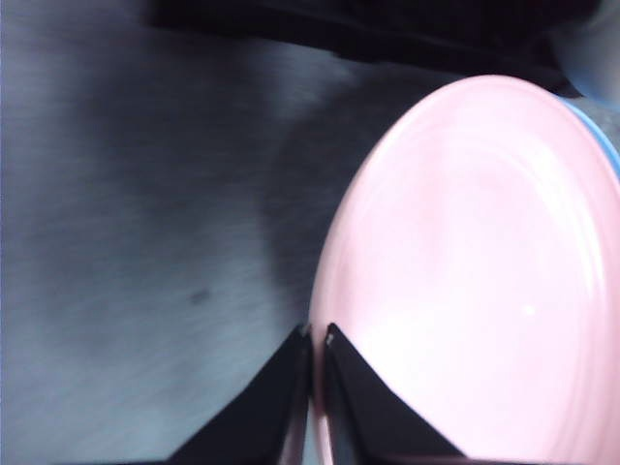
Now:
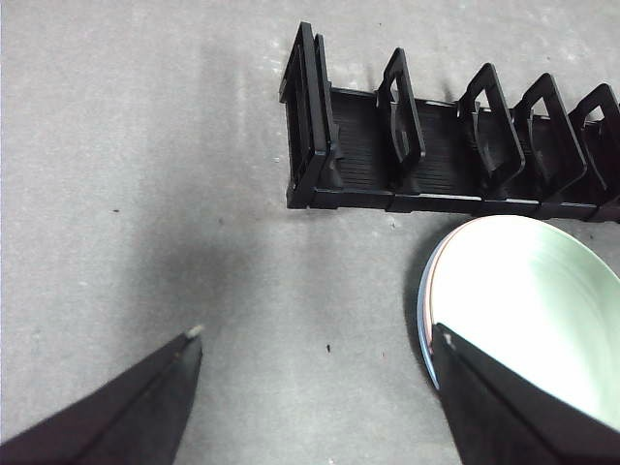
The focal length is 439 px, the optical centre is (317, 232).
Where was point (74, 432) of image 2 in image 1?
on the gripper
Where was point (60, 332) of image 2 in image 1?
out of view
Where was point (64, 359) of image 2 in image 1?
out of view
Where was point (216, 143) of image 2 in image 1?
out of view
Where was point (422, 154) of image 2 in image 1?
out of view
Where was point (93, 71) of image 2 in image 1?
out of view
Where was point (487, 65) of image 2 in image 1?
out of view
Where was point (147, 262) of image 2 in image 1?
out of view
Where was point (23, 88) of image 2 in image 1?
out of view
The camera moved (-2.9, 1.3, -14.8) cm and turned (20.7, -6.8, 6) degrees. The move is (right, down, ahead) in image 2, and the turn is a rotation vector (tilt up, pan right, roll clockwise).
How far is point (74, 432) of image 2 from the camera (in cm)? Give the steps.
Match in image 1: it moves with the camera, so can't triangulate
Depth ~ 7.4 cm
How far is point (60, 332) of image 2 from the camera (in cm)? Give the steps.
Match in image 1: out of view, so can't triangulate
Depth ~ 27.3 cm
